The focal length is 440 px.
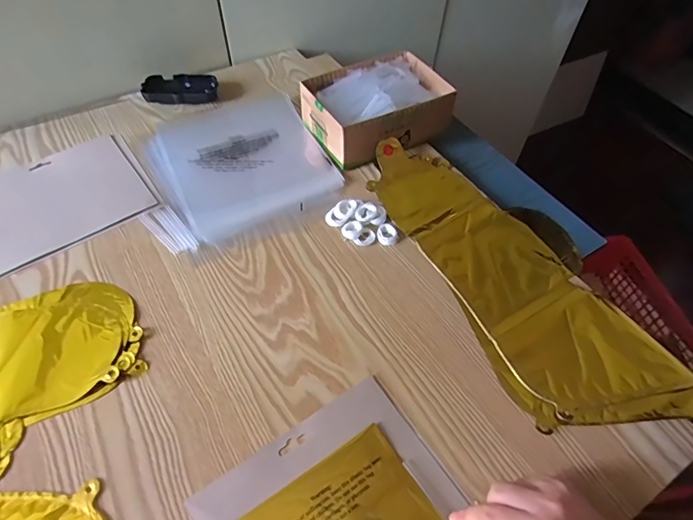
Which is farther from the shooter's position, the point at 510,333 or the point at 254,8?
the point at 254,8

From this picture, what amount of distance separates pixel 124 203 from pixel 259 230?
183mm

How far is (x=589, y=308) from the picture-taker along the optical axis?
0.488 meters

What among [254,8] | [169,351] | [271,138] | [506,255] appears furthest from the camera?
[254,8]

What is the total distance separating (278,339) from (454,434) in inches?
7.66

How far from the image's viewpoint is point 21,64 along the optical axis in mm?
642

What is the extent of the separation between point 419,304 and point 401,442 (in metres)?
0.148

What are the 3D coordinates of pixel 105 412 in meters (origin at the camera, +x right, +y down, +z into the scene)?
(-0.225, 0.142, 0.410)

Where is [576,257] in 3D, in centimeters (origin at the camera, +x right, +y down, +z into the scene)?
(28.9, -0.3, 55.1)

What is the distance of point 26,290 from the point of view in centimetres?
48.2

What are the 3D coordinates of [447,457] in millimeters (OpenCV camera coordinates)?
(90, 177, 393)

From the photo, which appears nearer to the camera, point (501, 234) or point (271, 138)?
point (501, 234)

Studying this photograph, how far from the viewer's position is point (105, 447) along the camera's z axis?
1.281ft

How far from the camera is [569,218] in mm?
621

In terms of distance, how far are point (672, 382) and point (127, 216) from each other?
63.6 centimetres

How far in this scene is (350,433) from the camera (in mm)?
402

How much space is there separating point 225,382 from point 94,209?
12.05 inches

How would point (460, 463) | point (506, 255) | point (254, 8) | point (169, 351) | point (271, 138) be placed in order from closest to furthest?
point (460, 463)
point (169, 351)
point (506, 255)
point (271, 138)
point (254, 8)

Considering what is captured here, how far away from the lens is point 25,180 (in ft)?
1.918

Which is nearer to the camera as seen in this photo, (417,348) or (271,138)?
(417,348)

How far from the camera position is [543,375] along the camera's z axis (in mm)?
439

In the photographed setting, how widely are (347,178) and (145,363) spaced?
1.104 feet

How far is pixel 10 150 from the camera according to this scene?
61.9cm
